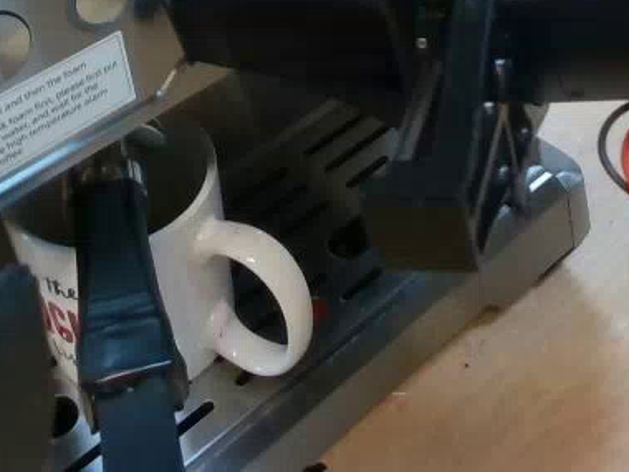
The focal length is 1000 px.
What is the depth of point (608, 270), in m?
0.52
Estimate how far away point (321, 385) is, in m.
0.41
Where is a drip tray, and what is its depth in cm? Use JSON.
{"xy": [381, 322], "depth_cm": 43.5}
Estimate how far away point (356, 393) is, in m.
0.43
